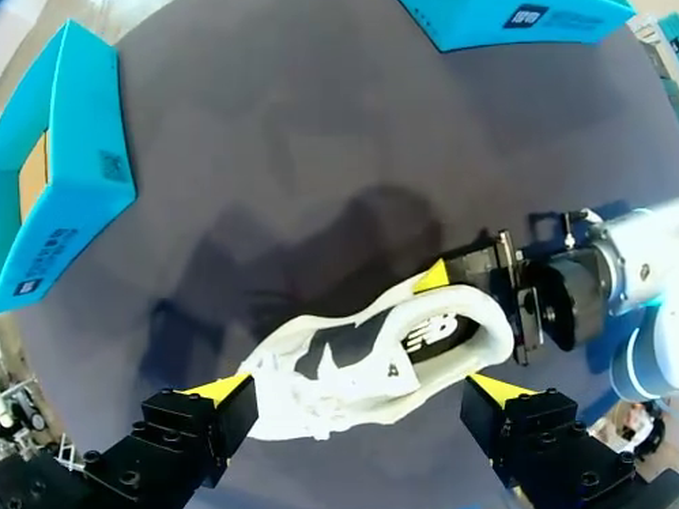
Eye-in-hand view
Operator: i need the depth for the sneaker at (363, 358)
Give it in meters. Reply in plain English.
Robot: From where the picture was taken, the sneaker at (363, 358) is about 0.210 m away.
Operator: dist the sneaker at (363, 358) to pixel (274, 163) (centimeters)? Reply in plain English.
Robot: distance from the sneaker at (363, 358) to pixel (274, 163) is roughly 20.9 cm
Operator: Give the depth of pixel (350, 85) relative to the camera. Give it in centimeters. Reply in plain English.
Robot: From the lens, pixel (350, 85) is about 27.7 cm away.
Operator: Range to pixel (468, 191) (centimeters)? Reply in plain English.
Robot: Along the camera's viewing axis, pixel (468, 191) is 28.1 cm out.
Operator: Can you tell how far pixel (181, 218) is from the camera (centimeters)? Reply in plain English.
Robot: From the lens, pixel (181, 218) is about 29.2 cm away.
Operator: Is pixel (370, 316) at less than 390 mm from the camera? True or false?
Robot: true
